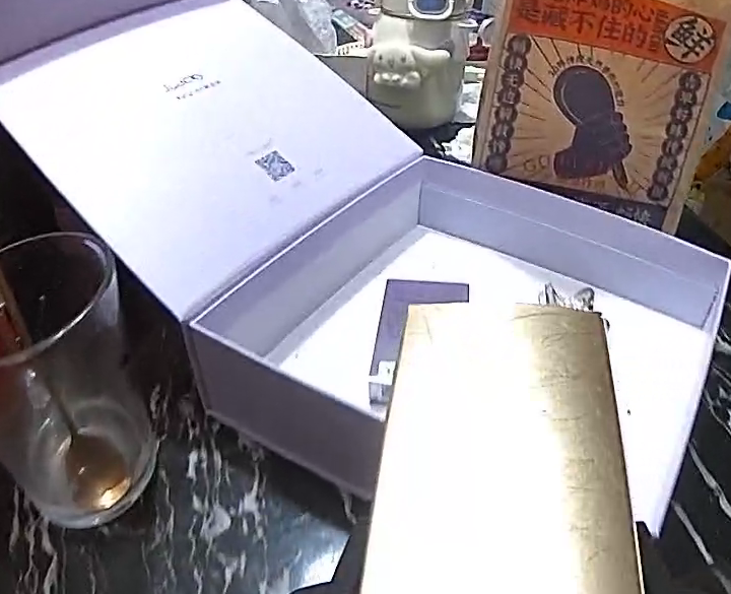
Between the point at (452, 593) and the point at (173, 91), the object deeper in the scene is the point at (173, 91).
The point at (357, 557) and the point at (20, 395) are 162 millimeters apart.
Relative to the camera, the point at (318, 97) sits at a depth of 410 millimeters.
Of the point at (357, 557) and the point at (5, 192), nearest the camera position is the point at (357, 557).
